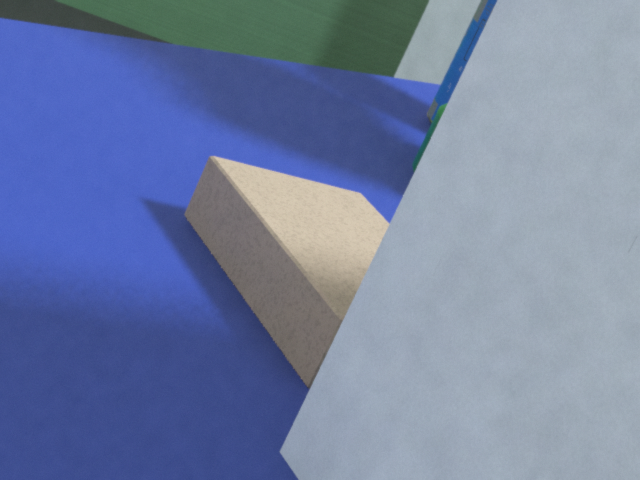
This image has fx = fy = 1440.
The z-distance from the camera to the surface at (497, 202) is 31 centimetres.
Measured in 3D, the distance from the surface at (493, 400) to the surface at (192, 41) is 344 centimetres.
The camera is separated from the surface at (190, 56) by 67 centimetres.
The scene depth at the surface at (461, 286) is 31 centimetres.
From where the picture was taken, the surface at (522, 449) is about 29 centimetres away.
From the lens, the surface at (192, 41) is about 368 centimetres away.
Looking through the camera, the surface at (493, 400) is about 30 centimetres away.
Measured from the camera, the surface at (377, 227) is 48 centimetres away.
